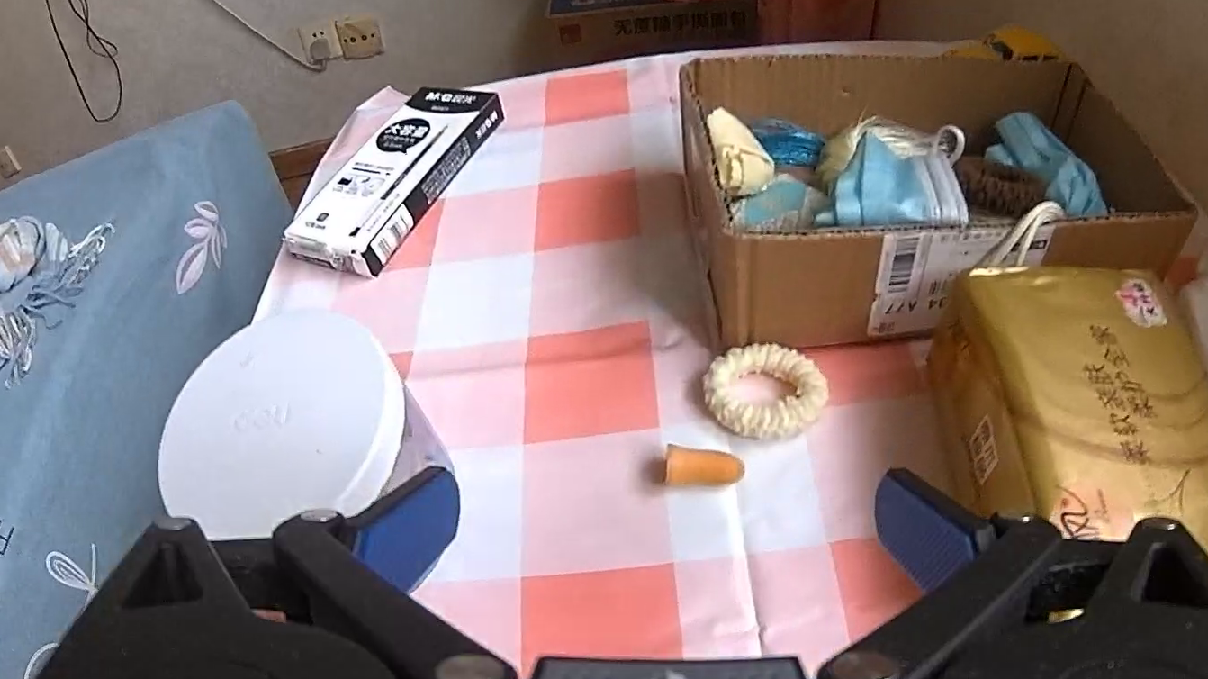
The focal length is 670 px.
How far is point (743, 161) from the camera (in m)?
0.309
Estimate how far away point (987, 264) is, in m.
0.239
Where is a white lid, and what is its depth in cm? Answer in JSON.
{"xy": [287, 424], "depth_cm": 19.3}
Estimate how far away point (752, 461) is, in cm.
25.2
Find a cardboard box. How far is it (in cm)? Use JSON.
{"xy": [833, 285], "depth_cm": 25.0}
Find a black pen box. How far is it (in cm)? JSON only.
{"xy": [392, 180], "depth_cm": 35.9}
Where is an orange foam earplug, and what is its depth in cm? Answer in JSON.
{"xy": [687, 465], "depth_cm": 23.8}
